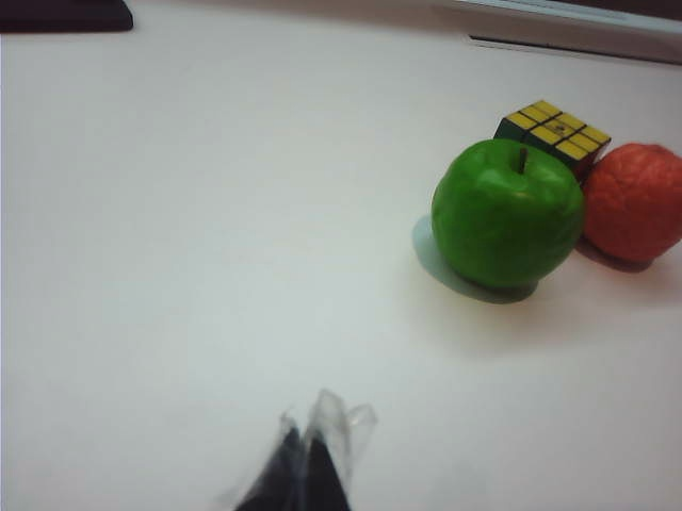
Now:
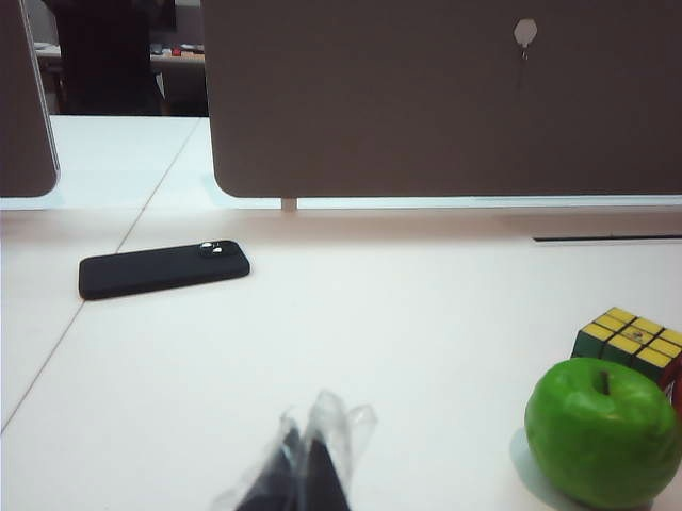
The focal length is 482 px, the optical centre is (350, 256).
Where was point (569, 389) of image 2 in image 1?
[485, 166]
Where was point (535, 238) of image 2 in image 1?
[471, 36]
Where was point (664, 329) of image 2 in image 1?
[586, 126]
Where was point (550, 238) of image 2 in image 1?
[486, 38]
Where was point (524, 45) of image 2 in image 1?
out of view
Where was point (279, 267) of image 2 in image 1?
[173, 27]
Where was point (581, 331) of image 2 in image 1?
[505, 118]
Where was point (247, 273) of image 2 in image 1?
[129, 27]
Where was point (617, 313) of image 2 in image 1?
[544, 106]
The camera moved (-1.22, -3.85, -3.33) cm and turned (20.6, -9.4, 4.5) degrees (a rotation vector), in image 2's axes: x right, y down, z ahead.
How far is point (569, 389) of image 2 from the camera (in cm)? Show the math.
Match in image 1: (485, 166)
Lens distortion: small
Without the rotation = (485, 166) rotated by (-20.6, 9.4, -4.5) degrees = (574, 327)
Shift in y = 327 − 389 = -62 px
Pixels from centre = 327 − 256 = 71 px
Depth = (focal length × move down − pixels from centre × move ahead) / shift = (482 × (-3.85) − 71 × (-3.33)) / (-62) = (-1855.7 − (-236.43)) / (-62) = -1619.27 / (-62) = 26.1 cm
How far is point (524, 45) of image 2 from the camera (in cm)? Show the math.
Match in image 1: out of view, so can't triangulate
Depth ≈ 64.5 cm
